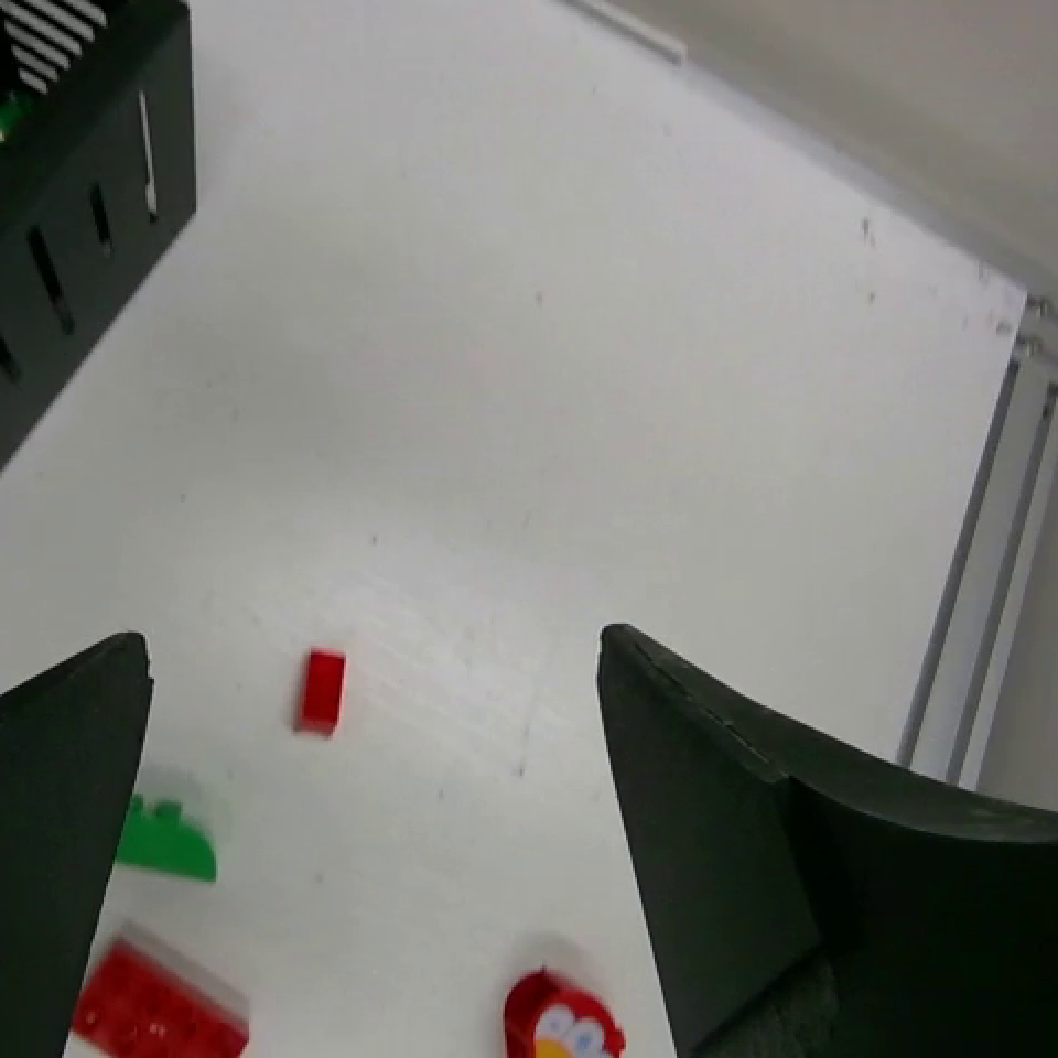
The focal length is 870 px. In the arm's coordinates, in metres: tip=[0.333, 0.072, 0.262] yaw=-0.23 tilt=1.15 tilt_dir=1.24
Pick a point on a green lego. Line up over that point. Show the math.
Green lego: pixel (157, 843)
Spot straight below the gripper: (276, 722)
Offset right in the image ~ -0.046 m
Offset up in the image ~ -0.046 m
Image right, in the arm's axes = (cos(yaw), sin(yaw)) = (cos(-0.23), sin(-0.23)) = (0.974, -0.228)
Image up, in the arm's axes = (-sin(yaw), cos(yaw)) = (0.228, 0.974)
Move = offset right * image right + offset up * image up = -0.046 * (0.974, -0.228) + (-0.046) * (0.228, 0.974) = (-0.055, -0.034) m
New position = tip + move = (0.333, 0.072) + (-0.055, -0.034) = (0.278, 0.038) m
Length of the move = sqrt((-0.055)**2 + (-0.034)**2) = 0.065 m
Lined up already (within 0.02 m)? 0.065 >= 0.02, so no
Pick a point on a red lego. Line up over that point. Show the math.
Red lego: pixel (318, 717)
Spot straight below the gripper: (276, 722)
Offset right in the image ~ 0.016 m
Offset up in the image ~ 0.002 m
Image right, in the arm's axes = (cos(yaw), sin(yaw)) = (cos(-0.23), sin(-0.23)) = (0.974, -0.228)
Image up, in the arm's axes = (-sin(yaw), cos(yaw)) = (0.228, 0.974)
Move = offset right * image right + offset up * image up = 0.016 * (0.974, -0.228) + 0.002 * (0.228, 0.974) = (0.016, -0.002) m
New position = tip + move = (0.333, 0.072) + (0.016, -0.002) = (0.349, 0.070) m
Length of the move = sqrt(0.016**2 + (-0.002)**2) = 0.016 m
Lined up already (within 0.02 m)? 0.016 < 0.02, so yes
